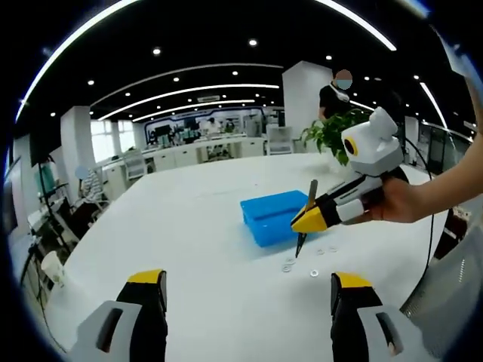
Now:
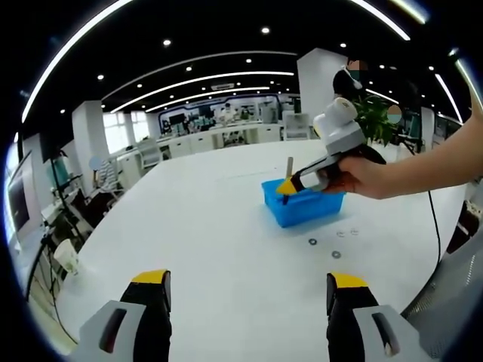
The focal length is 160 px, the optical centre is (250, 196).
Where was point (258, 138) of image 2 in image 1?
[242, 152]
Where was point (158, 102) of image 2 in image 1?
[145, 112]
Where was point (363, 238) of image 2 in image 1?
[342, 254]
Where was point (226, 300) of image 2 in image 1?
[207, 317]
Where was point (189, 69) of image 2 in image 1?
[176, 79]
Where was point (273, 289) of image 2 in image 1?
[252, 307]
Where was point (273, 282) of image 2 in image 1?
[252, 300]
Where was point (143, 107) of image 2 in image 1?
[130, 116]
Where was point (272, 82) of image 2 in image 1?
[257, 95]
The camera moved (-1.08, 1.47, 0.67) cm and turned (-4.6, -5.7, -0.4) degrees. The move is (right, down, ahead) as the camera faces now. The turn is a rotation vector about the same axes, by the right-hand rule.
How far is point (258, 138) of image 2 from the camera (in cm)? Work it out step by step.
In image 1: (242, 152)
Lens distortion: small
Corrected for the turn = (242, 152) rotated by (4.6, 5.7, 0.4) degrees = (258, 138)
Shift in x = 258 - 258 = 0 px, too small to triangulate
Depth: about 262.8 cm
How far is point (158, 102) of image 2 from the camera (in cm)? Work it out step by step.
In image 1: (145, 112)
Lens distortion: too large to triangulate
Depth: about 453.1 cm
